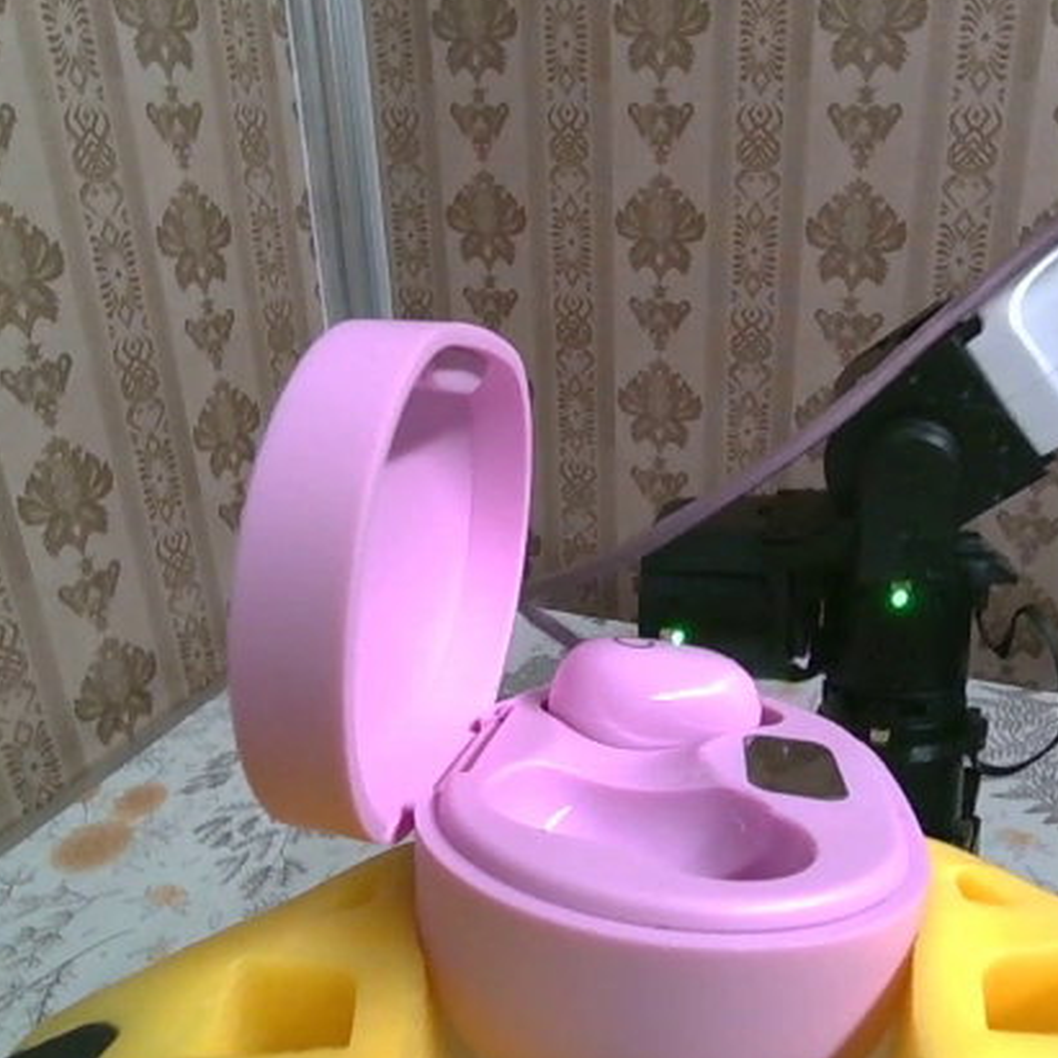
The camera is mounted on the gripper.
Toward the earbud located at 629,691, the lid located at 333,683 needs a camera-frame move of 2.2 cm to the right, 0.4 cm down and 1.9 cm forward.
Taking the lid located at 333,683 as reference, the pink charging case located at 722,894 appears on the right side in the photo.
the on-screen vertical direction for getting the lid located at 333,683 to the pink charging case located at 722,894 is down
